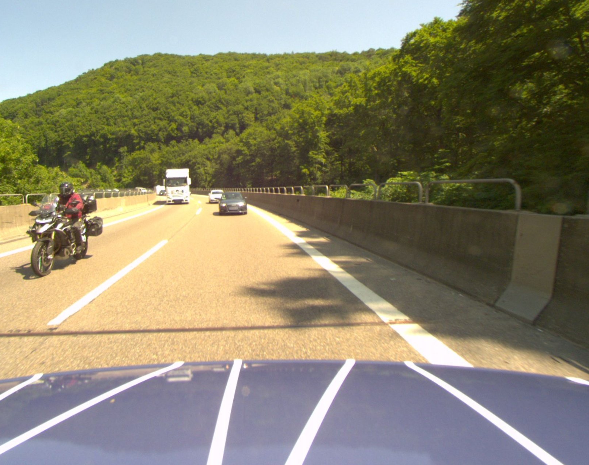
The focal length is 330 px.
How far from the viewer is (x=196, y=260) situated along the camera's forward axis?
7754 millimetres

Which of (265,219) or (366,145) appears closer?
(265,219)

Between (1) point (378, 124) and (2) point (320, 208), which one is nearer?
(2) point (320, 208)

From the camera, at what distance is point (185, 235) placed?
38.7 feet

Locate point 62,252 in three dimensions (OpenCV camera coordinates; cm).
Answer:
(-461, 42, 599)

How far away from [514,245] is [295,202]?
40.3ft

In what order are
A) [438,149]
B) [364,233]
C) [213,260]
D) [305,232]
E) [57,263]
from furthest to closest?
1. [438,149]
2. [305,232]
3. [364,233]
4. [213,260]
5. [57,263]

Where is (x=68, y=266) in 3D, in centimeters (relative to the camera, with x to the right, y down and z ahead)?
(-521, 80, 698)

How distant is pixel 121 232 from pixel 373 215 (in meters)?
9.90

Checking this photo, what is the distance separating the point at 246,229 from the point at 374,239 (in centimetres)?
657

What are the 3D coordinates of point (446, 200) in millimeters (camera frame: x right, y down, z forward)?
(11391, -2634, 28145)

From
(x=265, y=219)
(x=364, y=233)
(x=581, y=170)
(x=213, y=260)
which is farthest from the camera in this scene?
(x=581, y=170)

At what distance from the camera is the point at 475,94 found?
20.2m

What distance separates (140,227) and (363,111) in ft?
158

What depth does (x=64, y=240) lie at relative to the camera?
20.7ft

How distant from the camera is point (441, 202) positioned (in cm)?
2747

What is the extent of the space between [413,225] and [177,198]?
3205 cm

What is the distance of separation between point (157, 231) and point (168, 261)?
6133 mm

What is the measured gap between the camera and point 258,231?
12058 millimetres

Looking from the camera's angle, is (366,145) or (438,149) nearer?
(438,149)

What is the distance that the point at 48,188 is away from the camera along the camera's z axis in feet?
76.8

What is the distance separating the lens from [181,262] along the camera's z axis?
7536mm

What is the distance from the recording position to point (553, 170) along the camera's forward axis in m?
18.7
